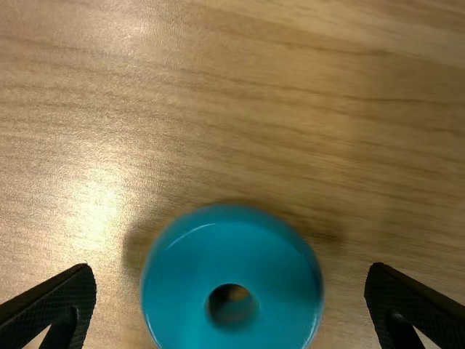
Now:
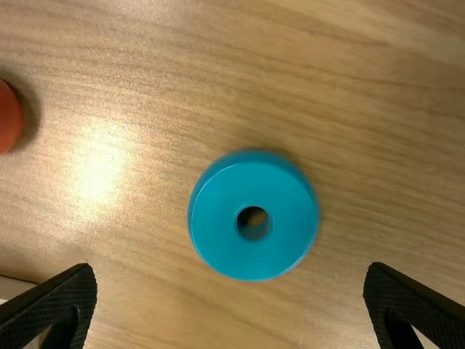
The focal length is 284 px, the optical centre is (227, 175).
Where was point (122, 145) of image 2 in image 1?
[59, 205]
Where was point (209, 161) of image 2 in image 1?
[172, 219]
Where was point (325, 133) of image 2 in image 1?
[320, 171]
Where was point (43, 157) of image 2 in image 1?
out of view
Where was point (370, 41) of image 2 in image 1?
[365, 50]
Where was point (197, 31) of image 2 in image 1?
[144, 56]
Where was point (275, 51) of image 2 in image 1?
[244, 72]
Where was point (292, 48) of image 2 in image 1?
[266, 67]
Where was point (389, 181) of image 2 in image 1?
[410, 226]
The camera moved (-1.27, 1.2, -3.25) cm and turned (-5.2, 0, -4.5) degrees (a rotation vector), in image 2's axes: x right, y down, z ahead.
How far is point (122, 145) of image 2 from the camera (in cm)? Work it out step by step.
Same point in image 1: (59, 205)
Lens distortion: small
Without the rotation = (59, 205) rotated by (5.2, 0, 4.5) degrees = (59, 166)
Disparity in x = 59 - 122 = -63 px
Pixels from centre = 59 - 227 = -168 px
Depth = (focal length · move right - pixels from centre · move ahead) / disparity = (284 · (-1.27) - (-168) · (-3.25)) / (-63) = (-360.68 - 546) / (-63) = -906.68 / (-63) = 14.4 cm
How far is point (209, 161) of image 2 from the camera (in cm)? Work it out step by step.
Same point in image 1: (172, 219)
Lens distortion: small
Without the rotation = (172, 219) rotated by (5.2, 0, 4.5) degrees = (170, 189)
Disparity in x = 170 - 209 = -39 px
Pixels from centre = 170 - 227 = -57 px
Depth = (focal length · move right - pixels from centre · move ahead) / disparity = (284 · (-1.27) - (-57) · (-3.25)) / (-39) = (-360.68 - 185.25) / (-39) = -545.93 / (-39) = 14.0 cm
